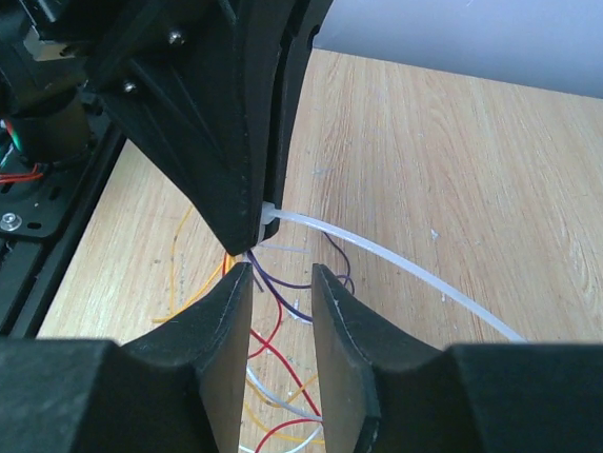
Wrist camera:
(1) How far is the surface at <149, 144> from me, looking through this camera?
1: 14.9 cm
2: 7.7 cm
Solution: 1
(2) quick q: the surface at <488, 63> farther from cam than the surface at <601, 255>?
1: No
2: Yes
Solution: 2
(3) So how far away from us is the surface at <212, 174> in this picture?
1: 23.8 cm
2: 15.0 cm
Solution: 2
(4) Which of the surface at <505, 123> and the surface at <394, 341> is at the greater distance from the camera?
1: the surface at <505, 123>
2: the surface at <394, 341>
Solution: 1
